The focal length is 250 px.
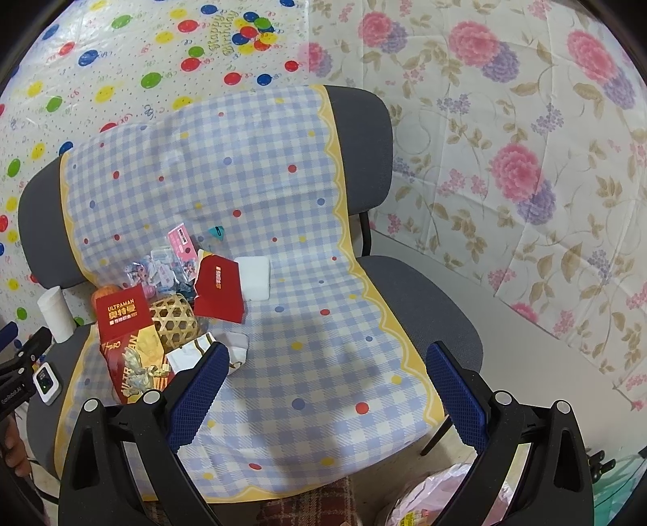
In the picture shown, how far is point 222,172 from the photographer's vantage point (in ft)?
1.258

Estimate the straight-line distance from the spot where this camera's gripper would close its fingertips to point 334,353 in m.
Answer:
0.203

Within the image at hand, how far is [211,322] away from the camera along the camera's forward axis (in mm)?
351

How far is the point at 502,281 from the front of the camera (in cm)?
44.8

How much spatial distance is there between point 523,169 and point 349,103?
1.163 feet

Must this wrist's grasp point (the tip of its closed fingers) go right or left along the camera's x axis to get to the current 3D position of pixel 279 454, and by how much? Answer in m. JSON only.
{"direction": "left", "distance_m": 0.051}

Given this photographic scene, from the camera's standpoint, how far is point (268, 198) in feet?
1.410

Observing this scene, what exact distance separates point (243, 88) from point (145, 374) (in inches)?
26.96

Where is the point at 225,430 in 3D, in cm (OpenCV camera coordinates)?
(-11.2, 17.1, 22.1)

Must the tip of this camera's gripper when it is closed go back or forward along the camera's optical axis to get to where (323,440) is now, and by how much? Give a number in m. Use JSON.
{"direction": "forward", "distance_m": 0.098}

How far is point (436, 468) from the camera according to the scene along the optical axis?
0.501m

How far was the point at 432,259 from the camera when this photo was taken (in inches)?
23.05

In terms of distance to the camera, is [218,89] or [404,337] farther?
[218,89]

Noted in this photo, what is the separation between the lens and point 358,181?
1.512 ft

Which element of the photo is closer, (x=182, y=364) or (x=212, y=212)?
(x=182, y=364)

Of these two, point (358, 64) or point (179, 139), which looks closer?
point (179, 139)

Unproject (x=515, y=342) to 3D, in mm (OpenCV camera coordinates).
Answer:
(455, 160, 459)

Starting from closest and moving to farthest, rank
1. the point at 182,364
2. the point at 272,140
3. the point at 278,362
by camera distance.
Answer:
the point at 182,364, the point at 278,362, the point at 272,140

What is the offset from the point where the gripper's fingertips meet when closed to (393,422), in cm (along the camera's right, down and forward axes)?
(7.5, 13.0, 11.2)

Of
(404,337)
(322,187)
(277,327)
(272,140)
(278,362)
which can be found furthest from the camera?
(322,187)

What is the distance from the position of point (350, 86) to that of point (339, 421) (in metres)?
0.725

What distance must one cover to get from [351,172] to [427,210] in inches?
8.39

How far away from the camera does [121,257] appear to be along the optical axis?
0.361 meters

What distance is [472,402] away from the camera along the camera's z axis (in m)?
0.065

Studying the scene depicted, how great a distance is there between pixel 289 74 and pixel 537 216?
73.5 cm

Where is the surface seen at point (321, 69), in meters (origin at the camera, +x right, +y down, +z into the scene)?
(-0.016, -0.614, 0.554)

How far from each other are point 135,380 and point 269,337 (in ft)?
0.643
